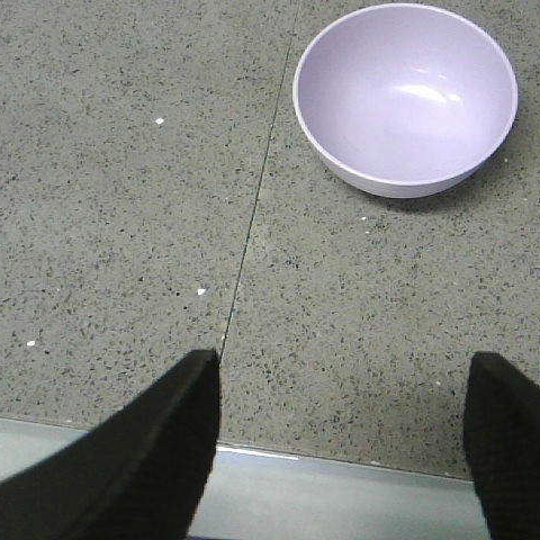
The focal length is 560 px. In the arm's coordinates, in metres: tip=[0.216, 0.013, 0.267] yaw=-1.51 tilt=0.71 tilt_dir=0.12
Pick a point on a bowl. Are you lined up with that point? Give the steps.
Bowl: at (406, 89)
Spot straight below the gripper: (354, 428)
Gap right in the image ≈ 0.033 m
Gap up in the image ≈ 0.221 m
Image right, in the arm's axes = (cos(yaw), sin(yaw)) = (cos(-1.51), sin(-1.51)) = (0.061, -0.998)
Image up, in the arm's axes = (-sin(yaw), cos(yaw)) = (0.998, 0.061)
Move = gap right · image right + gap up · image up = 0.033 · (0.061, -0.998) + 0.221 · (0.998, 0.061) = (0.223, -0.019) m
Target = tip + move = (0.216, 0.013) + (0.223, -0.019) = (0.439, -0.006) m
Distance to move = √(0.223² + (-0.019)²) = 0.224 m
Lined up (within 0.02 m)? 0.224 ≥ 0.02, so no
